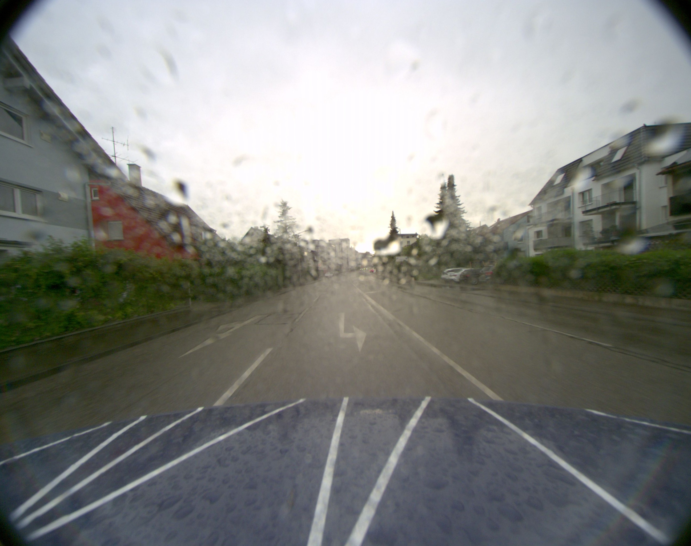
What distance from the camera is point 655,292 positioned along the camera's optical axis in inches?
311

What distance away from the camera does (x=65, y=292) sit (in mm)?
5925

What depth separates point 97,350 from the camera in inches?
264

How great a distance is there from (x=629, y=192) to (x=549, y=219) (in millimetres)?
7099

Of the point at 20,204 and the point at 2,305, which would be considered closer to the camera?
the point at 2,305

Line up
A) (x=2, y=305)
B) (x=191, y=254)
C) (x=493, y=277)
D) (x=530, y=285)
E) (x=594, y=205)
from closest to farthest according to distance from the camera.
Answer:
1. (x=2, y=305)
2. (x=530, y=285)
3. (x=493, y=277)
4. (x=191, y=254)
5. (x=594, y=205)

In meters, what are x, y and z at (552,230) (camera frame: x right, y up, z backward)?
(23.45, 5.12, -27.68)

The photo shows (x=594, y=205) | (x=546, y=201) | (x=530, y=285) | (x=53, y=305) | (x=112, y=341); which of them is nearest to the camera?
(x=53, y=305)

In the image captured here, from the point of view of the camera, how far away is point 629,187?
2111 centimetres

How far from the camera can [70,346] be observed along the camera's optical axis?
5985 mm

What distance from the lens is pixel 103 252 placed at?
6.89 meters

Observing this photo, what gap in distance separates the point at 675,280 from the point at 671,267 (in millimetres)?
412

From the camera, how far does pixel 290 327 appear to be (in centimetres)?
781

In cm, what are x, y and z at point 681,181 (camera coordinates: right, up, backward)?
(2105, 589, -1528)

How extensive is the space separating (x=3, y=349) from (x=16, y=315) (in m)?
0.68

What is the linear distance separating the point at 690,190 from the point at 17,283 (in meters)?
30.6

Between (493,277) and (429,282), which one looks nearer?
(493,277)

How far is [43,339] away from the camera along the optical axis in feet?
18.0

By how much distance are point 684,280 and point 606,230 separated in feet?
63.3

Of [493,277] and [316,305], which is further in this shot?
[493,277]

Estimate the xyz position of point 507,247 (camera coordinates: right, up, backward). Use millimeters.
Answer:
(24813, 4357, -37445)

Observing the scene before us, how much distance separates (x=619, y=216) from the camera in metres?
21.0

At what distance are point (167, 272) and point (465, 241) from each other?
1806 inches
